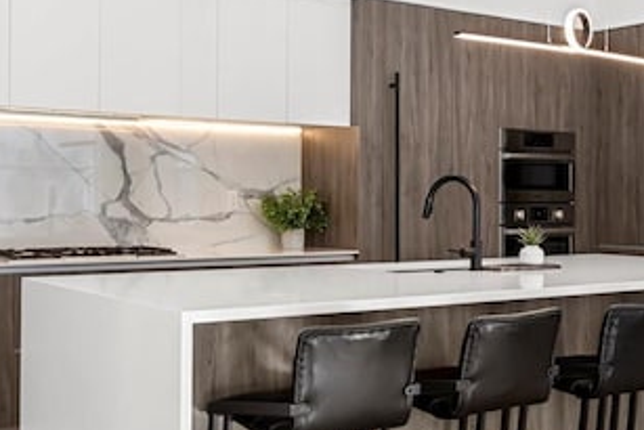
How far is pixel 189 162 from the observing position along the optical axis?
573 cm

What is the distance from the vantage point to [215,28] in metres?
5.30

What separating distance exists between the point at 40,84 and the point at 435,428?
260 cm

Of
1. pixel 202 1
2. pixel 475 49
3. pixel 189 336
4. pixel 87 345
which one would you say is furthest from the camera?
pixel 475 49

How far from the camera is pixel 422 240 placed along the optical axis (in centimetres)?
599

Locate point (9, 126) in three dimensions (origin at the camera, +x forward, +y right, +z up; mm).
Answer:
(5132, -1618, 457)

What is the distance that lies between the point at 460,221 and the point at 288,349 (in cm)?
337

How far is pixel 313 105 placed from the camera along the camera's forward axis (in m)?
5.67

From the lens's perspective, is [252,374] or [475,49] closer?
[252,374]

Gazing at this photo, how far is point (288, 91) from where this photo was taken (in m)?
5.57

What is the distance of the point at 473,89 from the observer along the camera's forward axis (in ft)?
20.6

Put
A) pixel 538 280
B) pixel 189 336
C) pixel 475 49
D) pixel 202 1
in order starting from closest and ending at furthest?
pixel 189 336
pixel 538 280
pixel 202 1
pixel 475 49

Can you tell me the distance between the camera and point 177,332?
7.99ft

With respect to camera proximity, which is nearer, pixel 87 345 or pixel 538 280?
pixel 87 345

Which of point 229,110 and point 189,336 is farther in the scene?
point 229,110

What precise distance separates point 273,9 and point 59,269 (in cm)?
190

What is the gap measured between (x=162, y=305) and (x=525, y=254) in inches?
78.4

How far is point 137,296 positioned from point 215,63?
9.10 feet

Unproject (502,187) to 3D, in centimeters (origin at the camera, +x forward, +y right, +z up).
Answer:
(641, 117, 18)

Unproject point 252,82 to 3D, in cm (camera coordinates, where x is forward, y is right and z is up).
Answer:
(544, -38, 73)

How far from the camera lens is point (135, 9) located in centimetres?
503

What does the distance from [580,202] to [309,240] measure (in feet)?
6.71

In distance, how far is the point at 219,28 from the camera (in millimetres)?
5309
